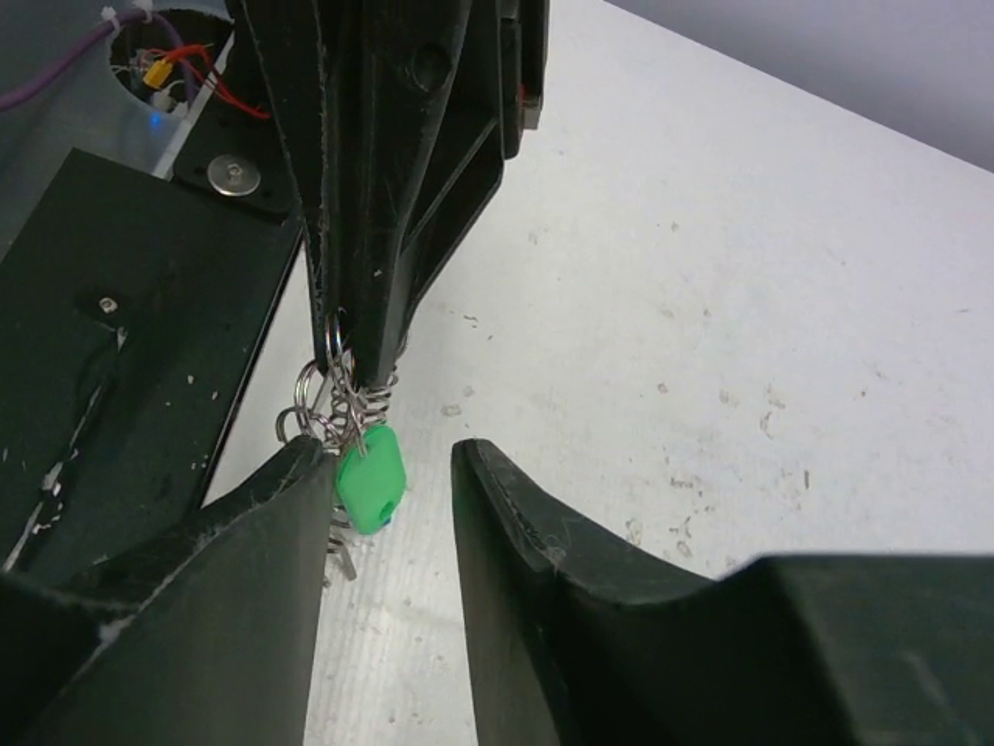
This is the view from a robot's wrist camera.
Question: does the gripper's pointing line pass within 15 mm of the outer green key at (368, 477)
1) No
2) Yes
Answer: 1)

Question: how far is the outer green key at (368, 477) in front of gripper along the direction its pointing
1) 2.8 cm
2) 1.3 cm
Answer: 2)

